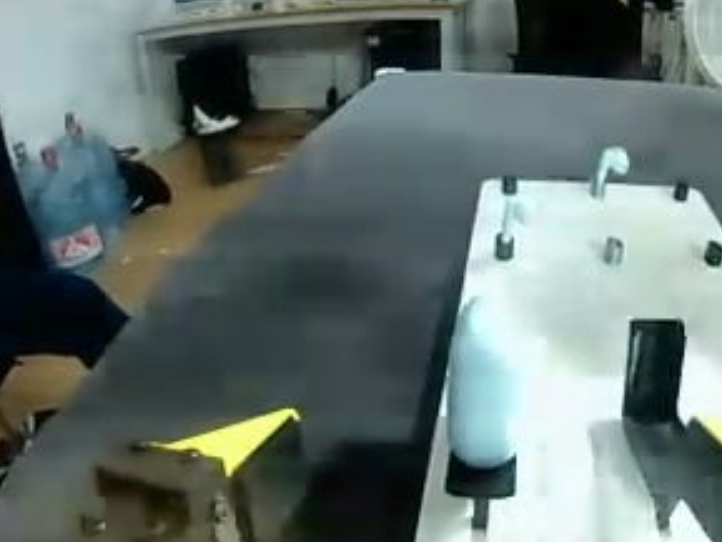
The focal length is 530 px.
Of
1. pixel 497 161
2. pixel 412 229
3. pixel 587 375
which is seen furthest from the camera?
pixel 497 161

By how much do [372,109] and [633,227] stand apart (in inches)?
13.92

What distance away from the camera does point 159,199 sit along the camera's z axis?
7.407ft

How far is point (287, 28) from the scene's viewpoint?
283.5 cm

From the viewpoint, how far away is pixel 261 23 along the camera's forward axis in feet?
7.050

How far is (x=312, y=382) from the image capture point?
0.757 feet

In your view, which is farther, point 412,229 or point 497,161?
point 497,161

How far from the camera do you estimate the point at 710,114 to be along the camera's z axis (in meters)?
0.476

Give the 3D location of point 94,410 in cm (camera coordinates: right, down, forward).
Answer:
(-13.3, 6.8, 22.8)

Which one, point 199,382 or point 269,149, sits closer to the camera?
point 199,382

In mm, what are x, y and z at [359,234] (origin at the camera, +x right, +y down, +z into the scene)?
(-1, -23, 335)

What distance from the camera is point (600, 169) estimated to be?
1.028 feet

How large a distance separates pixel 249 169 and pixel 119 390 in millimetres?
2264

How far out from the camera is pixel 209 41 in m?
2.767

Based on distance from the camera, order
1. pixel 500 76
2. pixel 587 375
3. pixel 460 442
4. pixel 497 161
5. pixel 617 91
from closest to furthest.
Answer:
pixel 460 442 < pixel 587 375 < pixel 497 161 < pixel 617 91 < pixel 500 76

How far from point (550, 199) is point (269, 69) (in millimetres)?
3003

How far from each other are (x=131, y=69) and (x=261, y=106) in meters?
0.915

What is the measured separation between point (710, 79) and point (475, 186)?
0.977m

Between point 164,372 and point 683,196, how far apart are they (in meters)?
0.333

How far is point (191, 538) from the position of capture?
2.94 inches

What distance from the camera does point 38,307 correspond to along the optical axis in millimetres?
893

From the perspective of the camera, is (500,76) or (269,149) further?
(269,149)

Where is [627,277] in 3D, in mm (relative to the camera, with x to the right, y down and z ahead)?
(137, 5, 248)
